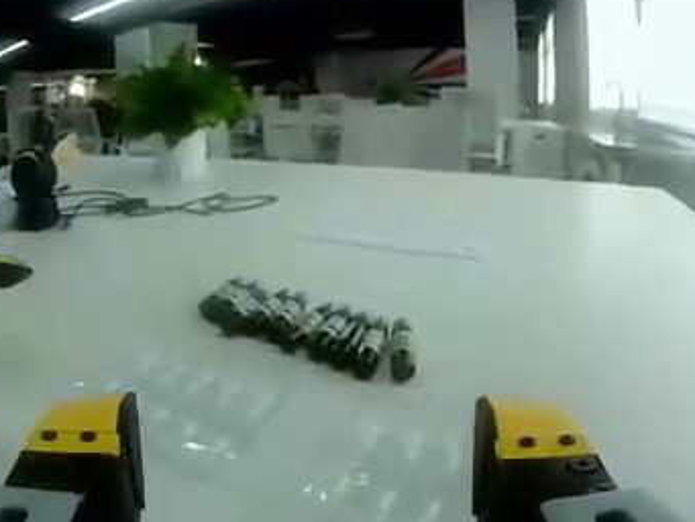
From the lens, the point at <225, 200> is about 32.8 in away.
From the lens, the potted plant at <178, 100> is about 35.1 in away.
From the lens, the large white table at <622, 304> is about 15.4 in away.
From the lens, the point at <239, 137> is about 191.4 in away.
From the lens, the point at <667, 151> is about 53.4 in away.
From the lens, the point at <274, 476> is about 8.7 in away.
